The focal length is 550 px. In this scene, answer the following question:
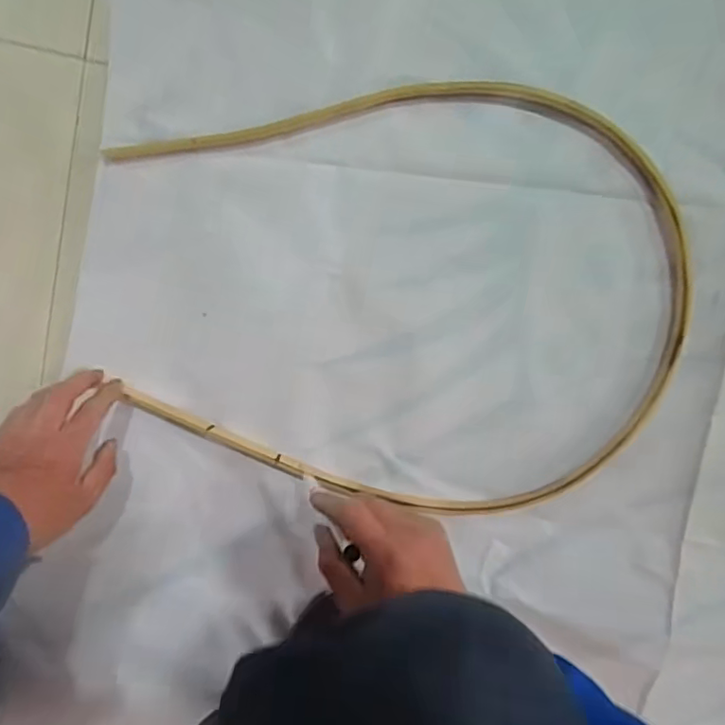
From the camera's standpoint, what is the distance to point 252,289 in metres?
0.543

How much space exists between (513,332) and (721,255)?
19.6 cm

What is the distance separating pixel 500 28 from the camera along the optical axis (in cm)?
48.7

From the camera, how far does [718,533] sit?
54.3 cm

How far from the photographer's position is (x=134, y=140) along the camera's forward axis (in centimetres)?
53.3

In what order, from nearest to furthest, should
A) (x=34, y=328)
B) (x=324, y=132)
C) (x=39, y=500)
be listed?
1. (x=39, y=500)
2. (x=324, y=132)
3. (x=34, y=328)

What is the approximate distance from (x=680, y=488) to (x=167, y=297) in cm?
53.2

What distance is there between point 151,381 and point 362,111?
1.098ft

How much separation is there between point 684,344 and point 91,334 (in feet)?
1.894

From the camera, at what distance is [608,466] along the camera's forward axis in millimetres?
517

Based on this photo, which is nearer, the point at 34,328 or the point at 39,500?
the point at 39,500

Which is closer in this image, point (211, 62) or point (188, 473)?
point (211, 62)

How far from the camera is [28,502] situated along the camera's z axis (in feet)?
1.405

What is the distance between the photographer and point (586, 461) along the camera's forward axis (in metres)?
0.518

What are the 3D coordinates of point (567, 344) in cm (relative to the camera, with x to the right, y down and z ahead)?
(19.2, -1.6, 51.4)

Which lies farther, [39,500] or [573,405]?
[573,405]

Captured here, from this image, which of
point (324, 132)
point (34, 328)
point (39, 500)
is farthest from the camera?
point (34, 328)

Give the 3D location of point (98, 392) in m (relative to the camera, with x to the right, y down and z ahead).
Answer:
(-0.234, 0.026, 0.487)

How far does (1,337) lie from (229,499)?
0.296m

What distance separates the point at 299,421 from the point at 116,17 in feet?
1.362

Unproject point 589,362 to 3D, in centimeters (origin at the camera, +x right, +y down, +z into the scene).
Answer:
(21.1, 0.0, 51.2)

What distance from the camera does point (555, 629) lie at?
0.531 meters

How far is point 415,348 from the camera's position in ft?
1.783
